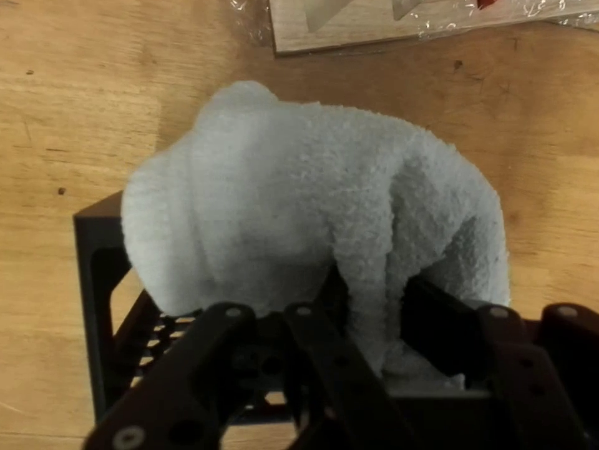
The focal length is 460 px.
If I'm looking through this camera, how far away is the spot at (529,233)? Give it in millimeters. Leave out the unit. Answer: 311
Report the depth value at the spot at (447,197). Give it in millimeters. Leave out the unit. Answer: 147
What distance separates the spot at (243,69) from the spot at (214,160)? Give it in millimeters. Leave out the unit. Answer: 135
Estimate the distance from the camera to the spot at (243,69). Give it in millimeters. Leave out the unit. Answer: 267
Check whether the spot at (302,345) lies at a greater depth than the spot at (118,307). Reply YES or NO. Answer: NO
Straight-line distance, the spot at (302,345) to the spot at (529,233)? Give it in millimeters. Leave out the unit. Answer: 259
